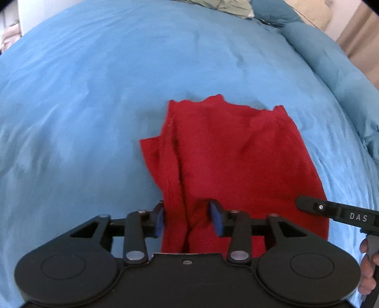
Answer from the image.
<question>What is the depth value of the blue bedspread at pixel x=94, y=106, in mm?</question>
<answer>190</answer>
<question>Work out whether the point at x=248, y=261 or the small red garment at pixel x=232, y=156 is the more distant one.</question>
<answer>small red garment at pixel x=232, y=156</answer>
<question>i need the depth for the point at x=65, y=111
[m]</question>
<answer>0.176</answer>
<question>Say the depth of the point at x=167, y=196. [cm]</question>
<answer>14.5</answer>
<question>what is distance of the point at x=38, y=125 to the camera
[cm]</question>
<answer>15.7</answer>
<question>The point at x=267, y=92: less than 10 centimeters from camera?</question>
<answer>No.</answer>
